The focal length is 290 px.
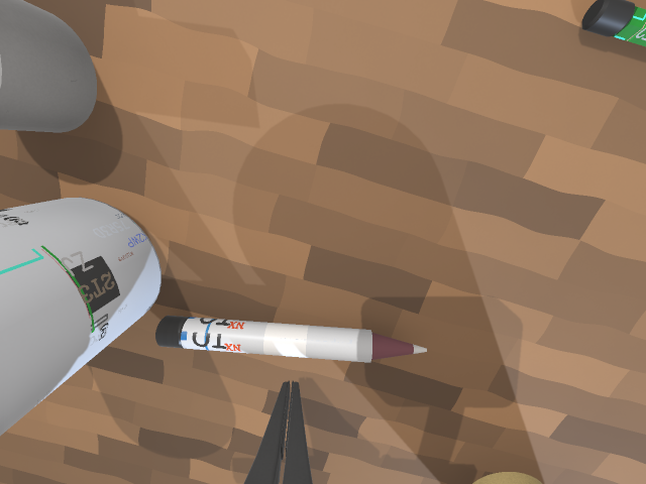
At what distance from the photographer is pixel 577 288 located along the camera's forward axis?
13.4 centimetres

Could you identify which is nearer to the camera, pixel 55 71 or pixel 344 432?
pixel 55 71

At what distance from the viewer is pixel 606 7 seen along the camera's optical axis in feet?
0.31

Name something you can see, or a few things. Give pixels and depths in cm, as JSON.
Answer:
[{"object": "marker", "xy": [279, 339], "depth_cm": 13.6}]

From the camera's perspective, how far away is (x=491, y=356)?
0.485 feet

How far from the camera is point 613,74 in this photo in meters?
0.11

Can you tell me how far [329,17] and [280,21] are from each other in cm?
1.9

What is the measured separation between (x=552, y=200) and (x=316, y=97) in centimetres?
10.8

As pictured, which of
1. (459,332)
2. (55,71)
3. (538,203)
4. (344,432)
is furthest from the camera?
(344,432)

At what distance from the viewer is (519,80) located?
0.360 feet

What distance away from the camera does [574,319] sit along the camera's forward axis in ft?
0.46

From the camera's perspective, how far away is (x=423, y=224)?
129mm

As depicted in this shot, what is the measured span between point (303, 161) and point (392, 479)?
0.20m

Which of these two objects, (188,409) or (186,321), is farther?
(188,409)

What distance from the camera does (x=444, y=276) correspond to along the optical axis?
13.6 centimetres

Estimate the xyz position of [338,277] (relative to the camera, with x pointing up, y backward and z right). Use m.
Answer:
(-0.017, -0.139, 0.008)

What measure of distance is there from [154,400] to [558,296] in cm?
22.3

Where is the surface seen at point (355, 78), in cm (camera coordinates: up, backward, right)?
(6.4, -11.3, 1.3)
